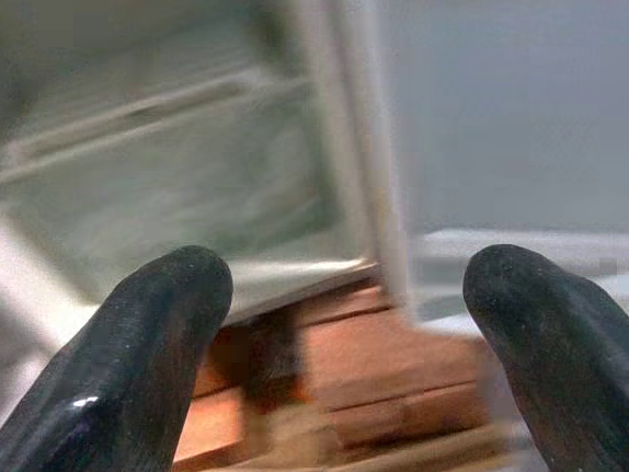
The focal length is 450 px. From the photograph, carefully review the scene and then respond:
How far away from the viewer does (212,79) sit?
455 mm

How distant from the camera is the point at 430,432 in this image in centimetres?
57.7

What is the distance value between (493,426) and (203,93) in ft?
1.796

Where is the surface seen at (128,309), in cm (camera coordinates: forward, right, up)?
(6.8, -2.8, -1.1)

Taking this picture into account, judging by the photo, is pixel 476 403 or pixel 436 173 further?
pixel 476 403

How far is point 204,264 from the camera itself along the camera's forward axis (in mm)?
88

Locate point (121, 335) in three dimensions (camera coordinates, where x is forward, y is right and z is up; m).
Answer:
(0.063, -0.028, -0.014)

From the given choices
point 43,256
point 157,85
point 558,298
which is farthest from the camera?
point 43,256

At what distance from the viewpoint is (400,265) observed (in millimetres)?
380

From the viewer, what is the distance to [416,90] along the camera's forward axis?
0.901 ft

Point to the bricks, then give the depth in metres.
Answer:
(396, 388), 0.520 metres

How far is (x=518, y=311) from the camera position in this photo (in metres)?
0.080

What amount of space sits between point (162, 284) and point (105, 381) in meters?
0.020

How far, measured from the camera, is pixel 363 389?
516 mm

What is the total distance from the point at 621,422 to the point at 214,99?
0.467 metres

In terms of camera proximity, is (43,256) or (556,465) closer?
(556,465)

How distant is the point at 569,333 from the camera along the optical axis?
0.067 metres

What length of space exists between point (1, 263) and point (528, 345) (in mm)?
534
